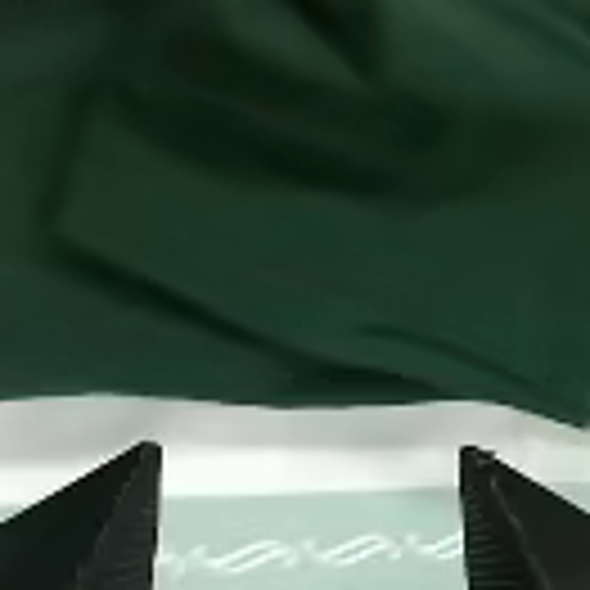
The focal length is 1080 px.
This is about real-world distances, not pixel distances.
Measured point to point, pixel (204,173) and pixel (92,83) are 4.0 centimeters apart.
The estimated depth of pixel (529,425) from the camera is 35.1 centimeters.
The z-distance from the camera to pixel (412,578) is 33.8 centimeters.
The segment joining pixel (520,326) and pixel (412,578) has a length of 8.7 centimeters.
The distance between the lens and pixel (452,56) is 32.8 centimeters.
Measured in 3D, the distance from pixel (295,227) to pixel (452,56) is 7.1 centimeters.
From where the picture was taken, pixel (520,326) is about 34.7 centimeters away.
